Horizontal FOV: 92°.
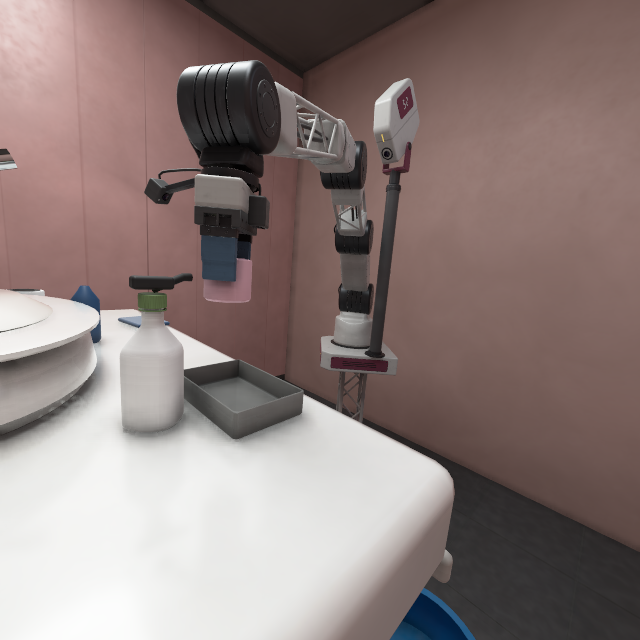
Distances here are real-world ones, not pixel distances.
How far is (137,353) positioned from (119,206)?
1.777 m

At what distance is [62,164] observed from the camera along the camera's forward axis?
59.40 inches

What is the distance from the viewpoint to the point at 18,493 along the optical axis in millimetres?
255

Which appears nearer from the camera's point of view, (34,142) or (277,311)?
(34,142)

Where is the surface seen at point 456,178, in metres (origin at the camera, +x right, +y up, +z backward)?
(0.745, 0.772, -1.666)

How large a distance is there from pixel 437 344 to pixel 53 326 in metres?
1.750

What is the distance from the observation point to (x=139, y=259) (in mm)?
1819

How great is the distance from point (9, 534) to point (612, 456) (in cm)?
187.5

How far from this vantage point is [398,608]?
26.2 cm

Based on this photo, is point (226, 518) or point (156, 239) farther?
point (156, 239)

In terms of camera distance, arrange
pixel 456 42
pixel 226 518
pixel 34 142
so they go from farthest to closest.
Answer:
1. pixel 456 42
2. pixel 34 142
3. pixel 226 518

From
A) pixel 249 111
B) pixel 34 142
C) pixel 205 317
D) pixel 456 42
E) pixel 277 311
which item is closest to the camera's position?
pixel 249 111

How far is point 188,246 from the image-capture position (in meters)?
2.007

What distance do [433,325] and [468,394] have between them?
42.7 centimetres

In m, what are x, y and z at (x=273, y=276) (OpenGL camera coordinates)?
(-0.387, 0.362, -2.538)

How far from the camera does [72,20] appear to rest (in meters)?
1.446

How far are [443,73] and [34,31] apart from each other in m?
1.983

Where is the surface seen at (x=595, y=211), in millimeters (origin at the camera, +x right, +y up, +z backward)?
(1162, 457, -1287)

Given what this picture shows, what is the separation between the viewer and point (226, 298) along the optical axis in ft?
1.235

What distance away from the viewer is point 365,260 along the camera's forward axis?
4.091 ft

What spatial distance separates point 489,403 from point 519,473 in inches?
14.19

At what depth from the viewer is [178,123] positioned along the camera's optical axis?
1840 millimetres

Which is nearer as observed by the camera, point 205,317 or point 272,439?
point 272,439
